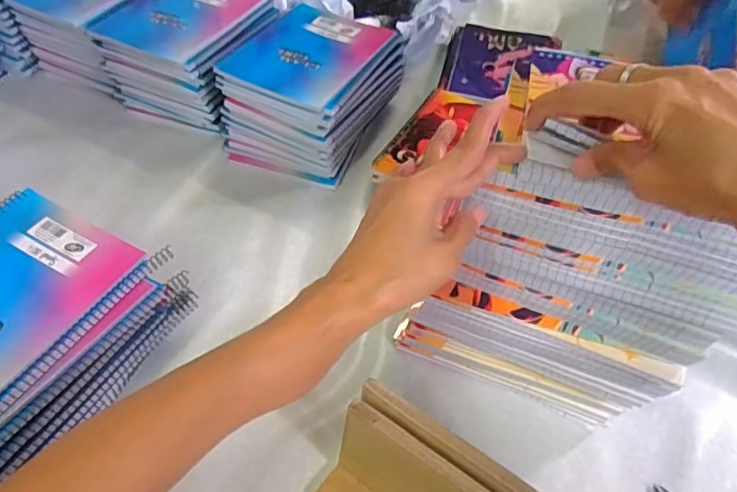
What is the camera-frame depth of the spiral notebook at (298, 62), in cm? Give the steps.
Opposite edges: (216, 71), (402, 43)
Real size across the view ≈ 23.2 cm
Size in the image = √((402 − 216)² + (71 − 43)²) = 188 px
Focal length ≈ 550 px
Depth = focal length × real size ÷ size in the image = 550 × 23.2 ÷ 188 = 67.9 cm
